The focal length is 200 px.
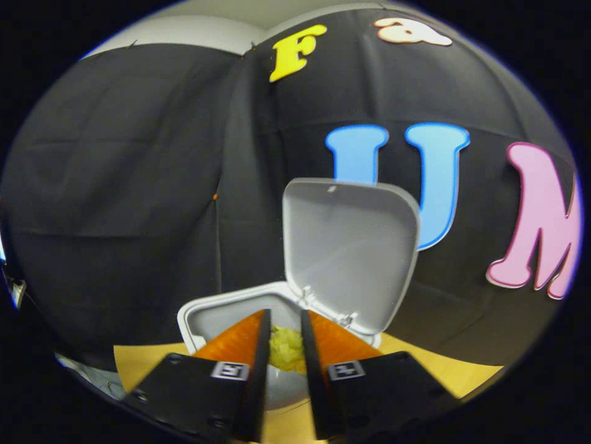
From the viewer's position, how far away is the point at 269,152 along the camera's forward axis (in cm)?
74.0

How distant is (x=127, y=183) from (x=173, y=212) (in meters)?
0.294

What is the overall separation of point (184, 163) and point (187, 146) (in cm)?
7.6

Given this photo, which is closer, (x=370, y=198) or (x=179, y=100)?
(x=370, y=198)

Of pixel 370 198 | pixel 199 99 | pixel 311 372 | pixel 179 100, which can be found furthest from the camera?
pixel 199 99

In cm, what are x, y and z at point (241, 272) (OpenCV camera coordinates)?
(-23.3, 24.8, 81.4)

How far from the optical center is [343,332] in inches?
4.04

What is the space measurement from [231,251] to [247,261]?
0.288 feet

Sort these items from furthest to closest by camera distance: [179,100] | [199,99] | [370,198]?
1. [199,99]
2. [179,100]
3. [370,198]

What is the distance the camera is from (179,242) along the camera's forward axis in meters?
0.660

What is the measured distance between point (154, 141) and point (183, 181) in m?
0.247

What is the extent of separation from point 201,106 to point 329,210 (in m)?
0.760

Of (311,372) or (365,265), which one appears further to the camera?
(365,265)

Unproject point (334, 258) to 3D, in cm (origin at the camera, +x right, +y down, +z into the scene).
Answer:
(5.4, 5.7, 26.5)

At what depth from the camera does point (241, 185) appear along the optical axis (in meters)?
0.779

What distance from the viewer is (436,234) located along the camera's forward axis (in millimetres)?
348

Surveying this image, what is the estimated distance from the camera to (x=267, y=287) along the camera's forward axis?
1.137 feet

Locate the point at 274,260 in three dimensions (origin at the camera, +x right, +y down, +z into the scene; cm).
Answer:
(-9.1, 19.5, 86.5)

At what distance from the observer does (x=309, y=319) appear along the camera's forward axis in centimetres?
12.2

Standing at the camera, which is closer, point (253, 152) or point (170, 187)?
point (170, 187)

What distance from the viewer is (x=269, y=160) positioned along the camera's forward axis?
749 mm

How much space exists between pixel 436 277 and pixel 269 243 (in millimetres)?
659

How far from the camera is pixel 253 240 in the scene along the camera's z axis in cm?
81.8
